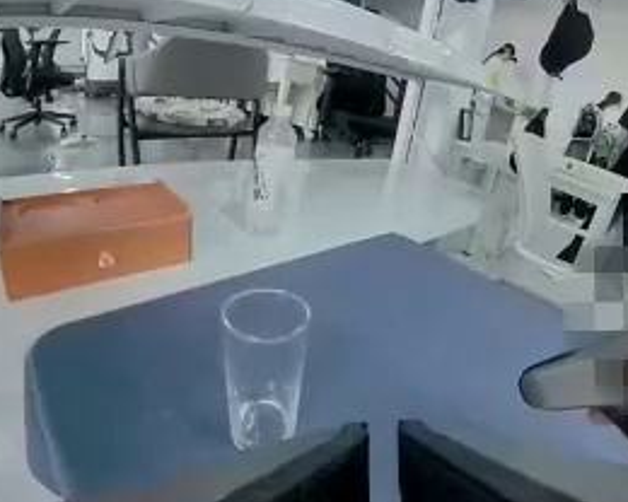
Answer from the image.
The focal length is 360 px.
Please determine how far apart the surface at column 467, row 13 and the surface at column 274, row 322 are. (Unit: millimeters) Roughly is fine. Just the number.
1660
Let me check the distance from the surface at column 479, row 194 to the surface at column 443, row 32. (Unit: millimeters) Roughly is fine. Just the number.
777
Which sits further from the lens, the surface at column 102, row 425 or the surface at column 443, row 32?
surface at column 443, row 32
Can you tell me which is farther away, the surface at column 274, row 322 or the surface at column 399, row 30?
surface at column 399, row 30
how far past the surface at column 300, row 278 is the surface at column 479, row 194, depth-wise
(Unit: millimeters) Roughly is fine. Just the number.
812
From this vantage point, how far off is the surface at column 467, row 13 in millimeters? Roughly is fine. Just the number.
1311
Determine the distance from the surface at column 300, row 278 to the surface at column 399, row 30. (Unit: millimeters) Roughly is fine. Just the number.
422
